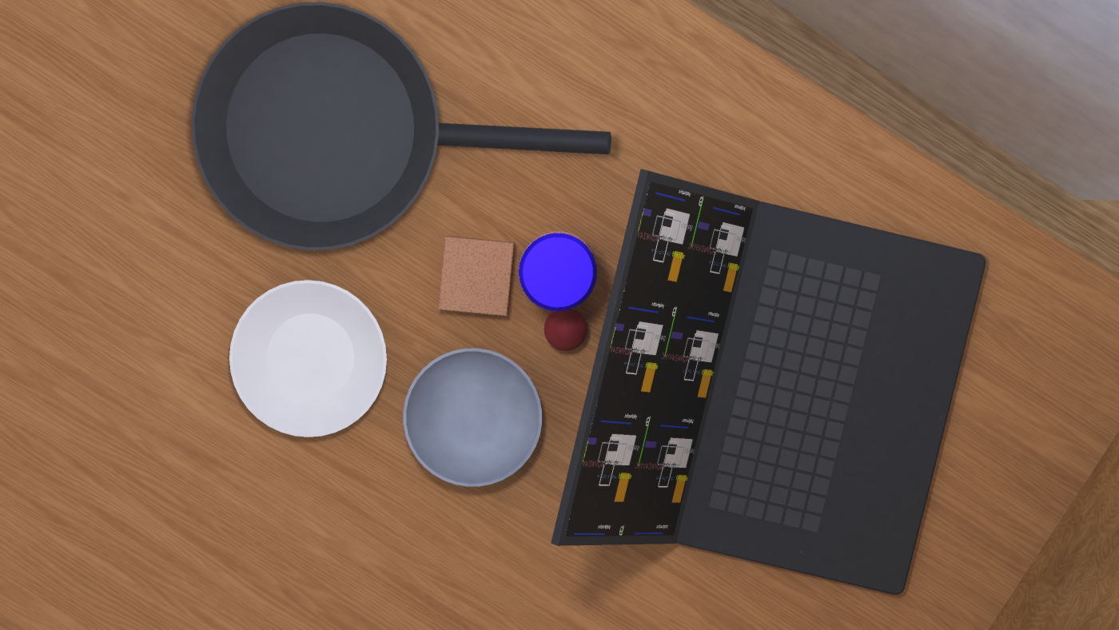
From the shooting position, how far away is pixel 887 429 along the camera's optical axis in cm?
205.6

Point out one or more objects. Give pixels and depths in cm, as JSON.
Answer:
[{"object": "plate", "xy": [308, 358], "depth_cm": 206.1}, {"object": "box", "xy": [476, 276], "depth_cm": 202.9}]

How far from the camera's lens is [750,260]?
6.714ft

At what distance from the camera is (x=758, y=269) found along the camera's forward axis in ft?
6.716

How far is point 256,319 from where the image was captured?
204.6 cm

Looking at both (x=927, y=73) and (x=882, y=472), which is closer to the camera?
(x=882, y=472)

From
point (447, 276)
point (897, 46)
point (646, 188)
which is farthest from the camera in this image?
point (897, 46)

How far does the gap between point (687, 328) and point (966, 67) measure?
2.181ft

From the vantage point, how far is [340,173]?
2.050 m

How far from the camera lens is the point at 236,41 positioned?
2.009m

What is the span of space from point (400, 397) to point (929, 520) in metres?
0.543

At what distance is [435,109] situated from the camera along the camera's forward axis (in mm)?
2006

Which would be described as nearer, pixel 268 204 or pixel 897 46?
pixel 268 204

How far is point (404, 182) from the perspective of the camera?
204.0 cm

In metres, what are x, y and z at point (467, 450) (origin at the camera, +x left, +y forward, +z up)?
(0.092, 2.066, -0.135)

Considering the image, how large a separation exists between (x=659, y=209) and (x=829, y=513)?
38.2cm

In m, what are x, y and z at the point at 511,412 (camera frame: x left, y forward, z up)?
(0.048, 2.064, -0.098)

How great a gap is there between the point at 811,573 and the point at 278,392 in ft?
1.839
